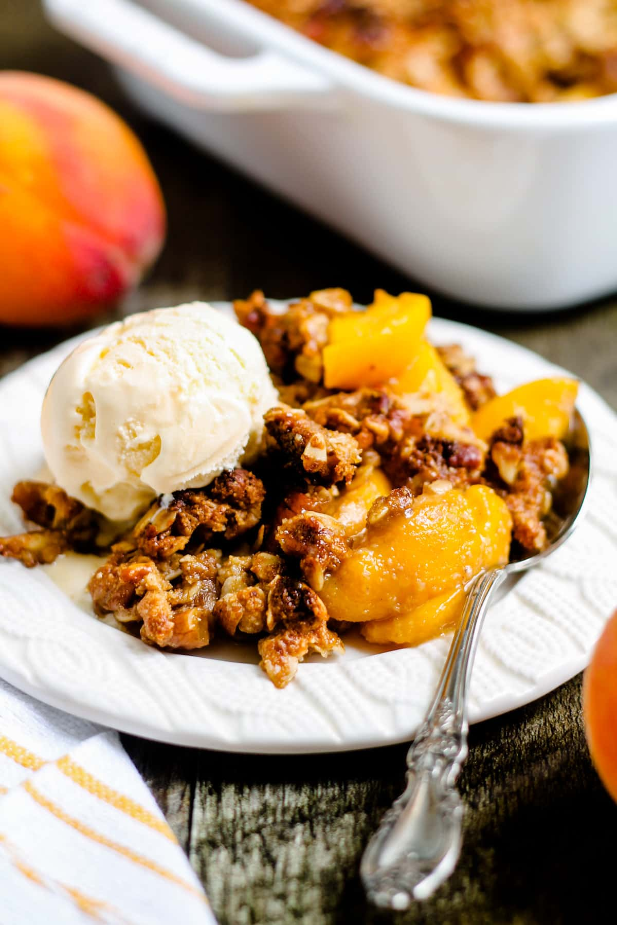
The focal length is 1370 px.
lens-to-scoop of vanilla ice cream distance: 340 millimetres
the baked peach slice at pixel 418,551 observed depth: 328 millimetres
grip width for the scoop of vanilla ice cream: 61 millimetres
